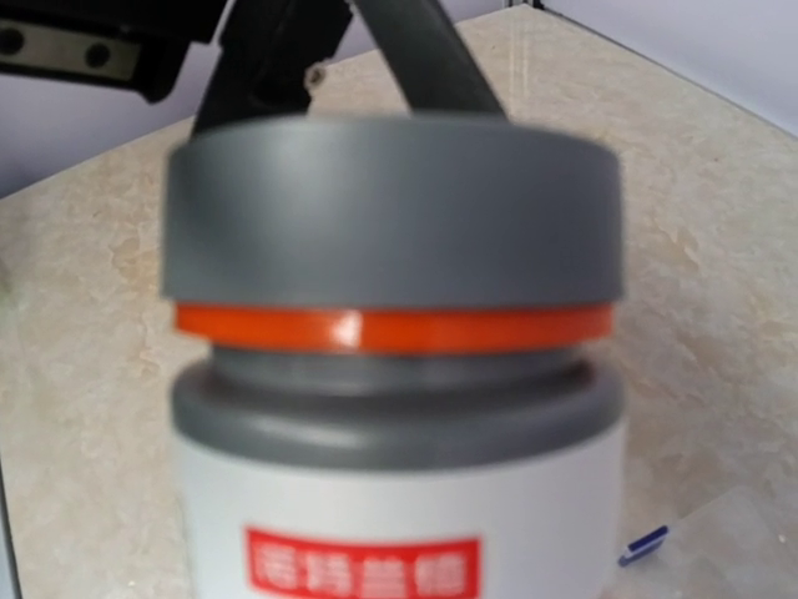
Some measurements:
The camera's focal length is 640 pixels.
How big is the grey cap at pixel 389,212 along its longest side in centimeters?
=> 4.2
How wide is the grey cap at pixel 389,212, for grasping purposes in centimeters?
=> 1.4
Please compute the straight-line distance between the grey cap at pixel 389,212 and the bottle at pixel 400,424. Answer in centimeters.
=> 1.6
